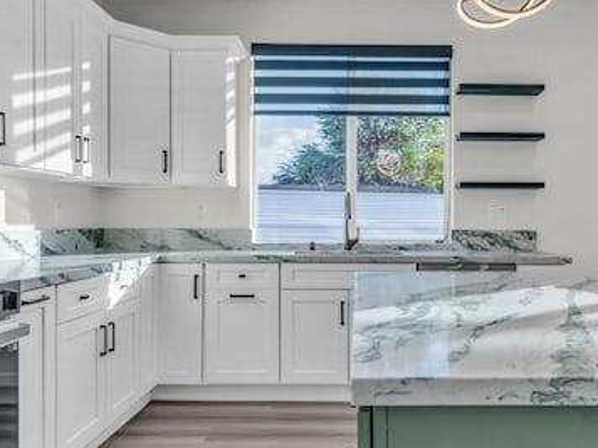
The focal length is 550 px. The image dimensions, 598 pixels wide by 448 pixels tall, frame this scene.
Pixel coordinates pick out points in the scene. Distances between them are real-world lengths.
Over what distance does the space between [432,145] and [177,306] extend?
2082 mm

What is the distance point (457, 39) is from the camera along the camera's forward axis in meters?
3.83

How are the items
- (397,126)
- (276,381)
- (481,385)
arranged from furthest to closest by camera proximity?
(397,126), (276,381), (481,385)

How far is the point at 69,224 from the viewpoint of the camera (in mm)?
3627

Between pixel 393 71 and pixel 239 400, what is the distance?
96.7 inches

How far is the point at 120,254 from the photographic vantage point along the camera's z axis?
3.54 metres

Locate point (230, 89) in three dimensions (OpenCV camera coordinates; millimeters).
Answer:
(-436, -886, 3696)

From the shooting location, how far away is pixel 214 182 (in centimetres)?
368

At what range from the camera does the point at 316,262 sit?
3.30 m

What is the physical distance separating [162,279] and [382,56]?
213 centimetres

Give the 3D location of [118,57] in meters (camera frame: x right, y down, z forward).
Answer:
(-1.08, -1.01, 3.47)

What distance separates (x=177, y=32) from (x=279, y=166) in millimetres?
1197

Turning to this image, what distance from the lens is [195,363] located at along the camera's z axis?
3.39 meters

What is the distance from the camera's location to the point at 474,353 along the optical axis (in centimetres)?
89

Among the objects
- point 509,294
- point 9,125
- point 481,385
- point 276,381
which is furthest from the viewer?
point 276,381

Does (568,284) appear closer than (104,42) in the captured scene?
Yes

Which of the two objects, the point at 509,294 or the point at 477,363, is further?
the point at 509,294

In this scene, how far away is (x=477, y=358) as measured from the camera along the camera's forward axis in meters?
0.86

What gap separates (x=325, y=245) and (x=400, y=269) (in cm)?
83

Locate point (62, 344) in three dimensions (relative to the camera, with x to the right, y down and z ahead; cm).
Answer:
(-95, 49, 236)

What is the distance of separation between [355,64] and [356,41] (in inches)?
6.7

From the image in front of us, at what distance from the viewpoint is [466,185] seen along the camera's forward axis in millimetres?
3798

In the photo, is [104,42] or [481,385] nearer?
[481,385]
